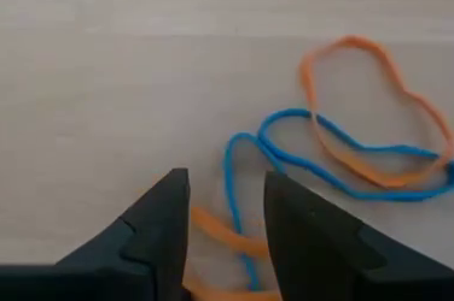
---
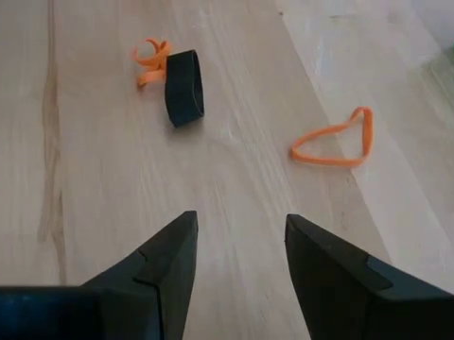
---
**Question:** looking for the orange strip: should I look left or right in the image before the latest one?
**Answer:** Right

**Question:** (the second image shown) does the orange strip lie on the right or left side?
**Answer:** Right

